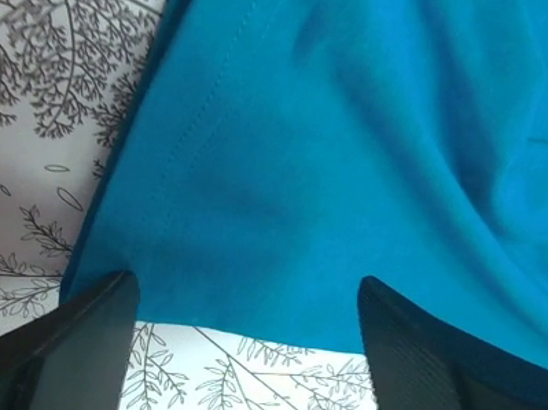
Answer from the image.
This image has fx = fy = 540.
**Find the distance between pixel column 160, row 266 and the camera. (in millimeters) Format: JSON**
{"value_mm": 159}

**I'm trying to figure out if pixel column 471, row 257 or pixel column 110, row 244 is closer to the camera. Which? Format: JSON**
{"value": "pixel column 110, row 244"}

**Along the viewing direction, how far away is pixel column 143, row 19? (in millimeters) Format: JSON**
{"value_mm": 128}

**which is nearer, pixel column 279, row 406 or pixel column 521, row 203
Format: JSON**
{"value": "pixel column 521, row 203"}

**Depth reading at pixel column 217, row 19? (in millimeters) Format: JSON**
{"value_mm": 132}

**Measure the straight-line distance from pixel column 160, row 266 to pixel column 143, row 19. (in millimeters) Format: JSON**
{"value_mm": 70}

